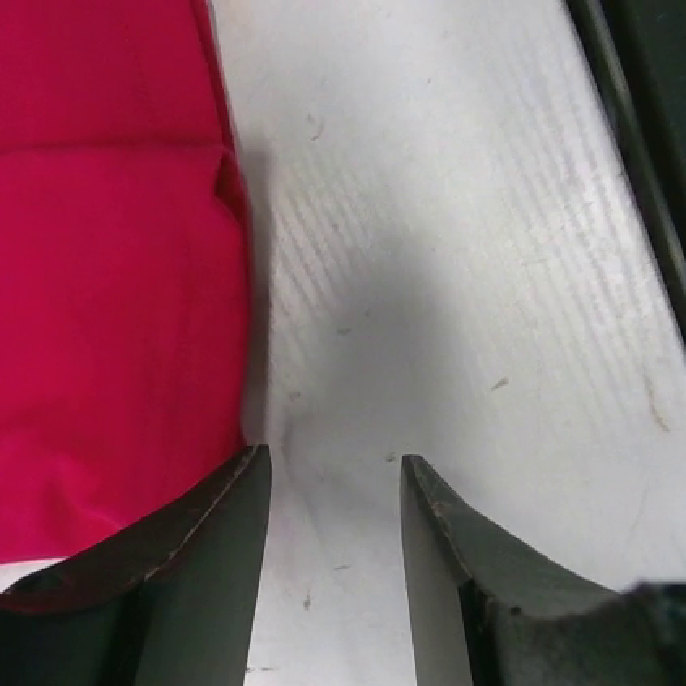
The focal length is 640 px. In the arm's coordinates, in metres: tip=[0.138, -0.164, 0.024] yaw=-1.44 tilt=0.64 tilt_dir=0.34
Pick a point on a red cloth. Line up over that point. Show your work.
Red cloth: pixel (44, 289)
Going straight down, the gripper lands at: (345, 443)
Offset right in the image ≈ -0.083 m
Offset up in the image ≈ 0.038 m
Image right, in the arm's axes = (cos(yaw), sin(yaw)) = (cos(-1.44), sin(-1.44)) = (0.130, -0.991)
Image up, in the arm's axes = (-sin(yaw), cos(yaw)) = (0.991, 0.130)
Move = offset right * image right + offset up * image up = -0.083 * (0.130, -0.991) + 0.038 * (0.991, 0.130) = (0.027, 0.087) m
Target = tip + move = (0.138, -0.164) + (0.027, 0.087) = (0.165, -0.077) m
Length of the move = sqrt(0.027^2 + 0.087^2) = 0.091 m
Already lined up (within 0.02 m)? 0.091 >= 0.02, so no
